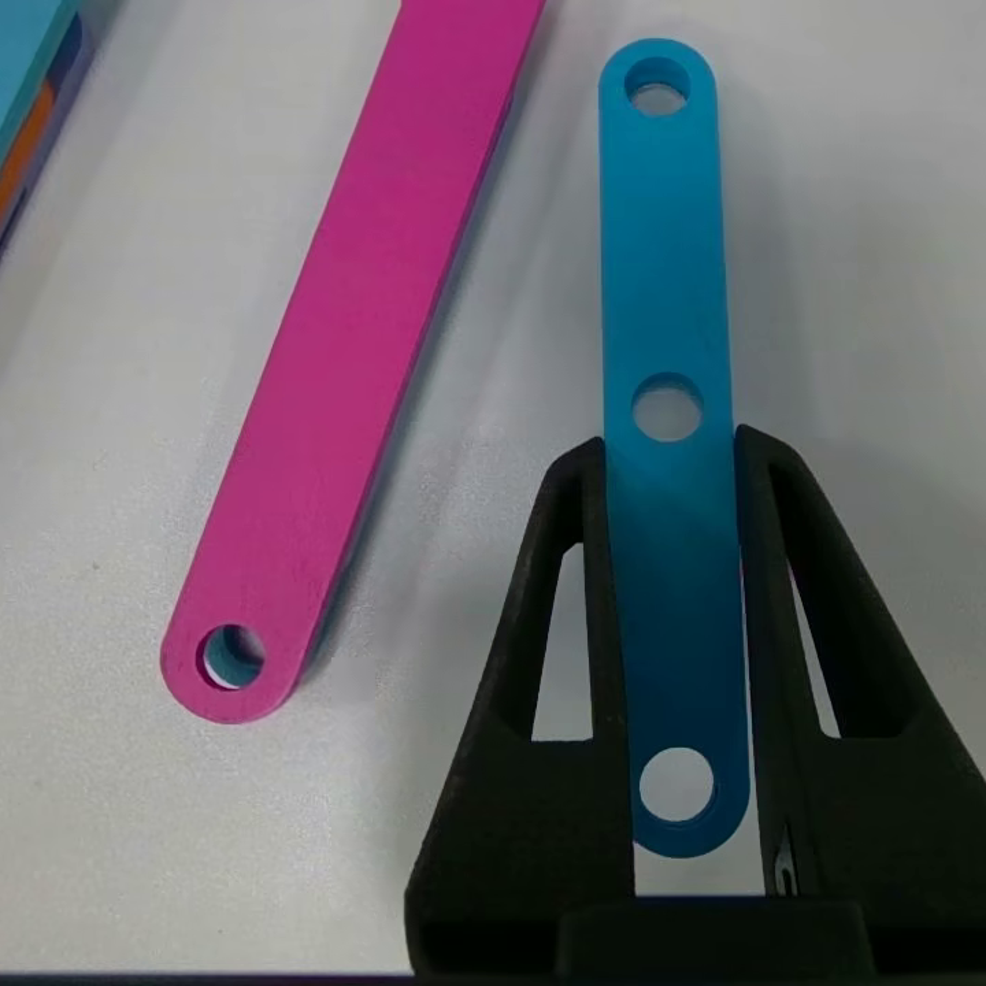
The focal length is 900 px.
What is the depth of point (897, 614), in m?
0.141
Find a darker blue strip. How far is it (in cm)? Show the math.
Location: (663, 275)
Edges: (606, 451), (733, 445)
Size in pixels = √((733 − 606)² + (451 − 445)²) = 127 px
Real size ≈ 1.8 cm
Depth = focal length × real size ÷ size in pixels = 900 × 1.8 ÷ 127 = 12.8 cm
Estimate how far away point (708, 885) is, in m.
0.137
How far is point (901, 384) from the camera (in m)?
0.144
